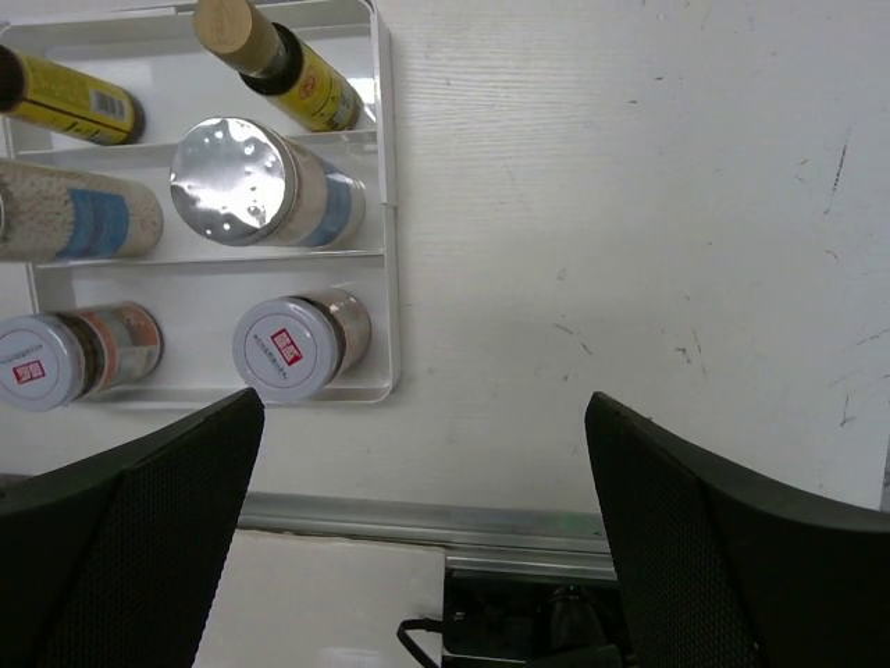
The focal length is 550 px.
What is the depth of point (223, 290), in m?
0.413
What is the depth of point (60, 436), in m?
0.454
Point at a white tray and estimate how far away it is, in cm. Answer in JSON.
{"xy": [199, 284], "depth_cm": 41.4}
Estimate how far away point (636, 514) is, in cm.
10.9
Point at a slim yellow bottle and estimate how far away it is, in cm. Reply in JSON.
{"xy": [280, 68], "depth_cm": 26.9}
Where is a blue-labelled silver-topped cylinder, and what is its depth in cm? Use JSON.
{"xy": [245, 187], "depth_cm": 24.7}
